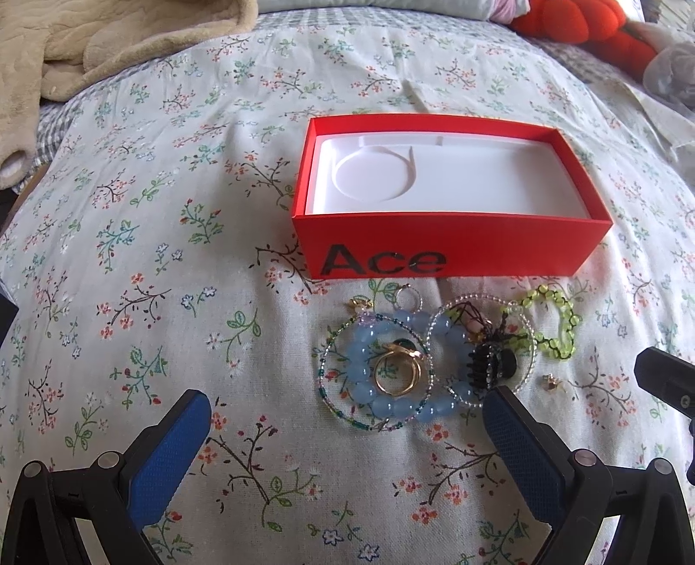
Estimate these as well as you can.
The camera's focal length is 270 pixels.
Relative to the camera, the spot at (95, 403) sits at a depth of 0.140 m.
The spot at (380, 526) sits 0.115 m from the camera.
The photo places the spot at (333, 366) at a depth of 0.162 m.
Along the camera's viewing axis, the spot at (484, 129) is 0.183 m out.
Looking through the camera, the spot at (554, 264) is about 0.167 m away.
